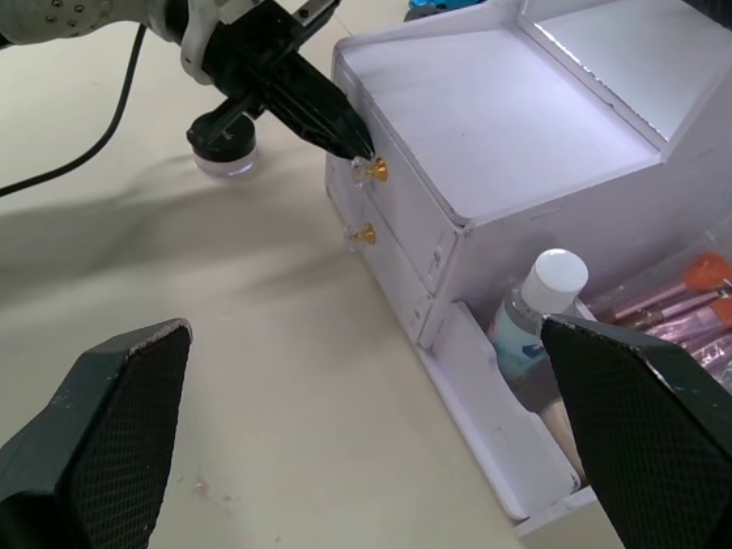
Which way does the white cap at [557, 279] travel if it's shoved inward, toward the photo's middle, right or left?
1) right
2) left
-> 2)
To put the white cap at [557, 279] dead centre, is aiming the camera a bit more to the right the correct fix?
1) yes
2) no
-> 1)
